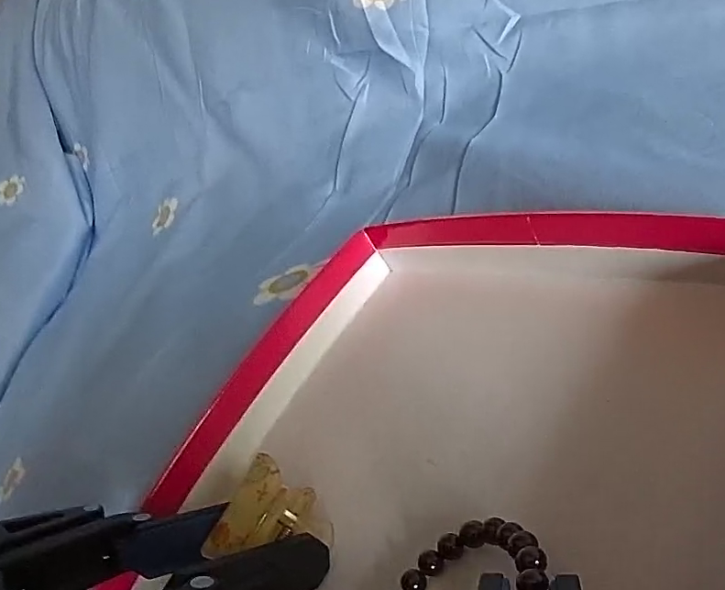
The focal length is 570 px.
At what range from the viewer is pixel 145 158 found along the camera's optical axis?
65.4 cm

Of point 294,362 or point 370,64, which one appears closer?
point 294,362

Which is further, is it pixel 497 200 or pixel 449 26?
pixel 449 26

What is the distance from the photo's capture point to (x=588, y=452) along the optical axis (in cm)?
14.8

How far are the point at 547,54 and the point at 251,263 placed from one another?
251 millimetres

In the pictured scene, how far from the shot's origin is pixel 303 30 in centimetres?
46.8

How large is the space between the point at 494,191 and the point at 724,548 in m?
0.211

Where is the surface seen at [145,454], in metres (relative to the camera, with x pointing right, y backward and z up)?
(-0.114, -0.267, -0.072)

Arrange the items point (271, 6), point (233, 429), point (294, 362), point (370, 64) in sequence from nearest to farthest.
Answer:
1. point (233, 429)
2. point (294, 362)
3. point (370, 64)
4. point (271, 6)

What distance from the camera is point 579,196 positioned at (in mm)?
235

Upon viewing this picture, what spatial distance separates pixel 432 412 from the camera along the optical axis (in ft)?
0.641

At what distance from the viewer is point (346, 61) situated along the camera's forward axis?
455 millimetres

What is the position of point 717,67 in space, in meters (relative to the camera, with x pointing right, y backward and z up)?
(0.195, -0.275, 0.154)

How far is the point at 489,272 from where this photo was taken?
239 mm

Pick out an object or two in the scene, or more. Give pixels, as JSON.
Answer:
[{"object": "dark bead bracelet", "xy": [456, 547]}]

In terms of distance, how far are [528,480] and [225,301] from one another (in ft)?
0.811

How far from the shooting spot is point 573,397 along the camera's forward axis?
0.166 meters
